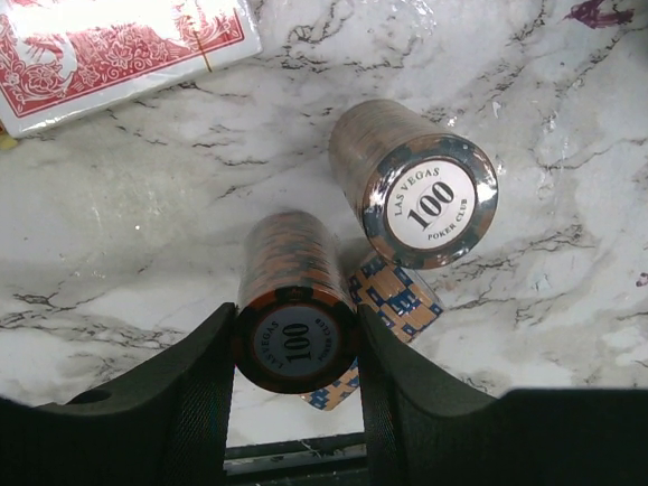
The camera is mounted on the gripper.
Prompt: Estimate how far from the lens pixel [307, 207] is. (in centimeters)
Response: 19.0 cm.

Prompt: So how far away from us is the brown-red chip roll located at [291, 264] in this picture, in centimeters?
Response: Around 14.3 cm.

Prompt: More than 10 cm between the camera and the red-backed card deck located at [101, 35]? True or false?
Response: True.

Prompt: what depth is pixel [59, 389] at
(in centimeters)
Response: 20.7 cm, roughly.

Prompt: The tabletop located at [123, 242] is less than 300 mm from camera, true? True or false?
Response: True.

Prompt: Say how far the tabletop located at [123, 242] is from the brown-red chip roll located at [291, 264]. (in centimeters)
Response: It's about 8.6 cm.

